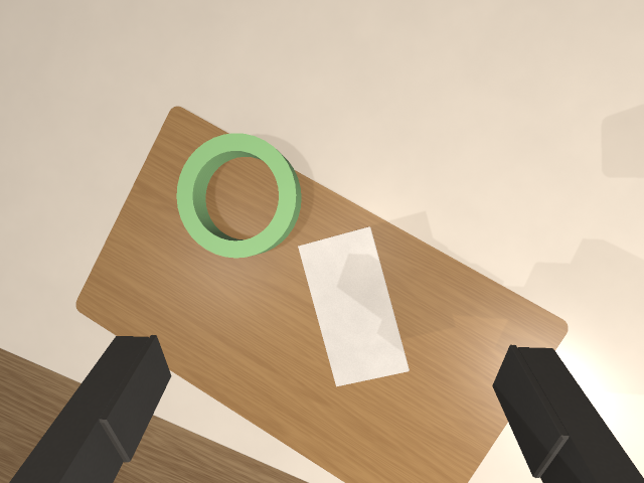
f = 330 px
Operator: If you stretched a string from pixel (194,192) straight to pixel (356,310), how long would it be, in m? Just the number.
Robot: 0.176
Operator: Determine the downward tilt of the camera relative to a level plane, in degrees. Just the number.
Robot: 83
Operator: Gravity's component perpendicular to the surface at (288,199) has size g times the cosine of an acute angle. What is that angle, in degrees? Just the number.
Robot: 0
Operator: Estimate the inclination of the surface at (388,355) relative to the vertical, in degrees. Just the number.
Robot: 90
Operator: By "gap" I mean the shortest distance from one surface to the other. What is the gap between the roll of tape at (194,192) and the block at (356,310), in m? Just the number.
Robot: 0.024
